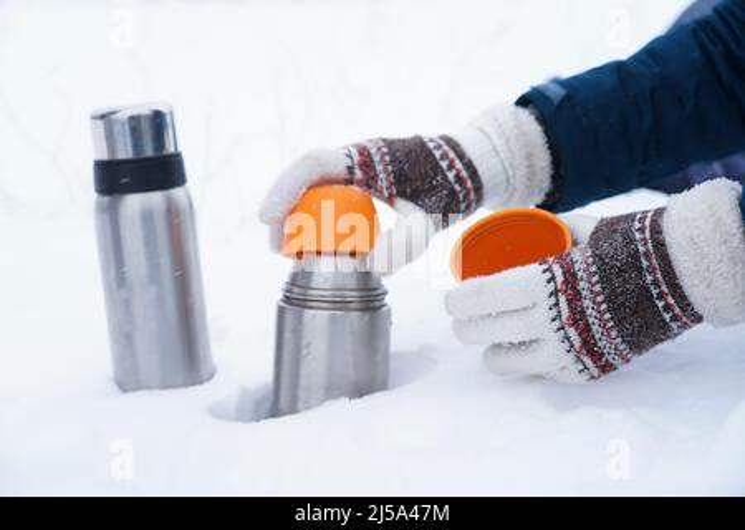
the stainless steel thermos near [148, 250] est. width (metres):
0.069
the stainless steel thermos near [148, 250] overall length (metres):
0.208
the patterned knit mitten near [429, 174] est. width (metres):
0.089
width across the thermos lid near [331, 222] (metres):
0.066
